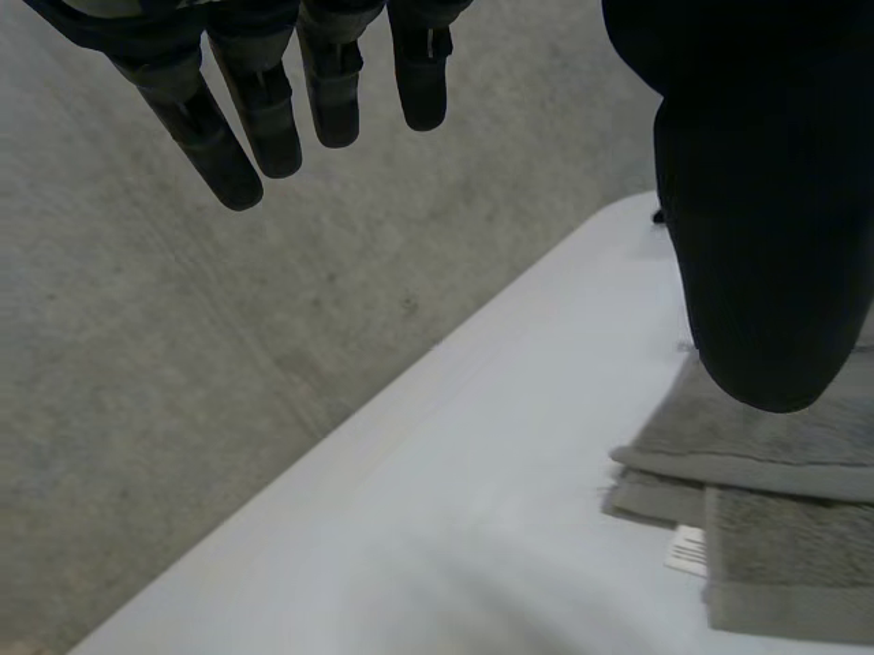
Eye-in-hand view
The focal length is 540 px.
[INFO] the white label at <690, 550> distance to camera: 29 centimetres
